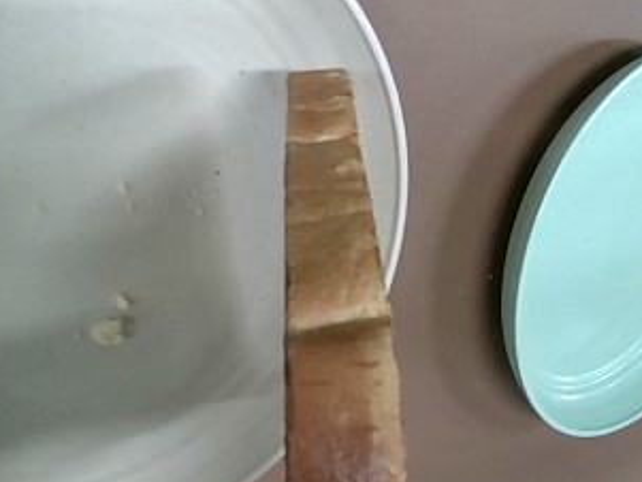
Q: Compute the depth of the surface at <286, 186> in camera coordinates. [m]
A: roughly 0.152 m
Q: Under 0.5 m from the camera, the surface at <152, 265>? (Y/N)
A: Y
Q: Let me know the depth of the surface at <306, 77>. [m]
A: roughly 0.184 m
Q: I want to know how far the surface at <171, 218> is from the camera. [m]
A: roughly 0.248 m
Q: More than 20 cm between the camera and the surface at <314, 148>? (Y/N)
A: N
